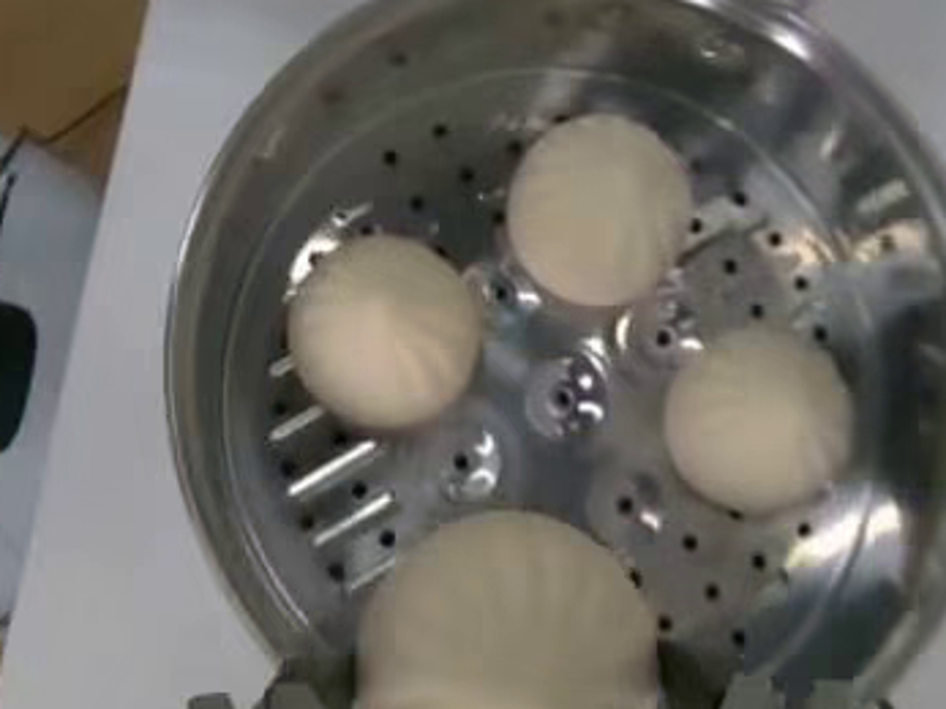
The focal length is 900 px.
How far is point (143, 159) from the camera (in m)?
0.53
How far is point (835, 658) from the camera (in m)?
0.34
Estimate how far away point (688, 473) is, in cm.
37.6
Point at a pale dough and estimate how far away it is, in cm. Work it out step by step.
Position in the image: (601, 197)
Edges: (553, 290), (645, 129)
Apparent size = sqrt((645 - 553)**2 + (290 - 129)**2) = 185 px
Real size ~ 7.2 cm
Distance from the camera = focal length * real size / apparent size = 900 * 7.2 / 185 = 35.0 cm
